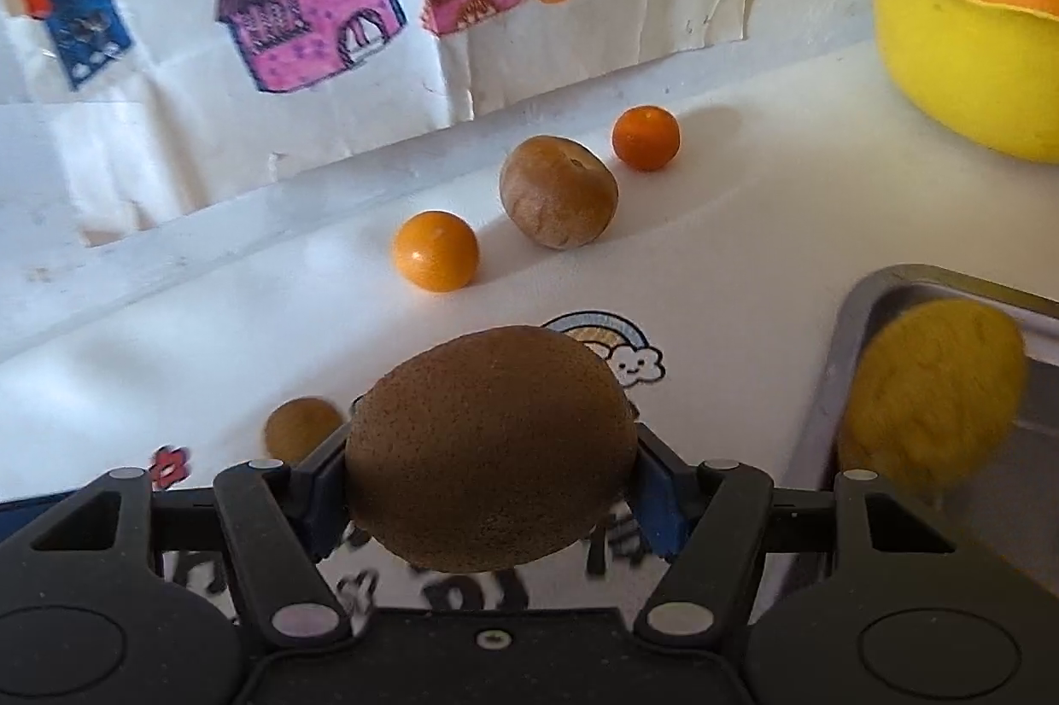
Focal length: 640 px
Q1. Under the rule 'ignore the kiwi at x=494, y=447 unless it is the farther of it and the tan round fruit at x=560, y=193 from the lens', is the kiwi ignored?
1: no 2: yes
A1. 2

Q2. Is there more horizontal room between the yellow bowl at x=1020, y=112 and the right edge of the photo than between it and the left edge?
1: yes 2: no
A2. 2

Q3. If the photo were read like a map with north at the top, which of the tan round fruit at x=560, y=193 or the kiwi would be further north?
1: the tan round fruit 2: the kiwi
A3. 1

